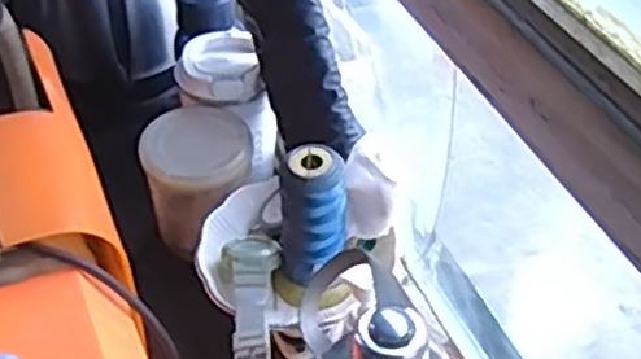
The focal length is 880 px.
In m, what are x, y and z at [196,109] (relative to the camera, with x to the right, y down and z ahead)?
(-0.096, -0.055, 0.694)

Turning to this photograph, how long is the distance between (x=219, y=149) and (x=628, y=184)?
15.13 inches

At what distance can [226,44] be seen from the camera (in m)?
0.729

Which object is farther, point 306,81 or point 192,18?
point 192,18

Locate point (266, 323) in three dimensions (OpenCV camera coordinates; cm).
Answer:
(-3.5, 9.4, 57.9)

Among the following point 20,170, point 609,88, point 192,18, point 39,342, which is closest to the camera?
point 609,88

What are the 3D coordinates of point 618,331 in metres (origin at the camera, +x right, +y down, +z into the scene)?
(0.575, 0.293, 1.674)

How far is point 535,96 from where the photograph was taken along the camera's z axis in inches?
14.98

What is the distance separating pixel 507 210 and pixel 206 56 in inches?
45.15

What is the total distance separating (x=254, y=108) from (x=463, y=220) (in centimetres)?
111.9

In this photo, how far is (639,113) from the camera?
0.319m

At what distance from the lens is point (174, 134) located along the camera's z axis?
0.671 m

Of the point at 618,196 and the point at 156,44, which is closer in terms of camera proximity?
the point at 618,196

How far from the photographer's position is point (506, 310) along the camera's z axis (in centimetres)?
182.3

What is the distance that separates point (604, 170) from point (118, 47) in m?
0.552

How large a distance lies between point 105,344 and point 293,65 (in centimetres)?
26.7

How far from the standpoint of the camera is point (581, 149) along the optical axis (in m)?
0.350

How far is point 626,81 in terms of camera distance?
324 millimetres

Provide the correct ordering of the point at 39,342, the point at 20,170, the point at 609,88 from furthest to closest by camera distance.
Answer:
the point at 20,170, the point at 39,342, the point at 609,88

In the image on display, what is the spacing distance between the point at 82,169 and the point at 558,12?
1.134 feet

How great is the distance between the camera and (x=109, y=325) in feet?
1.656

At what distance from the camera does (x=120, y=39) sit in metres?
0.795
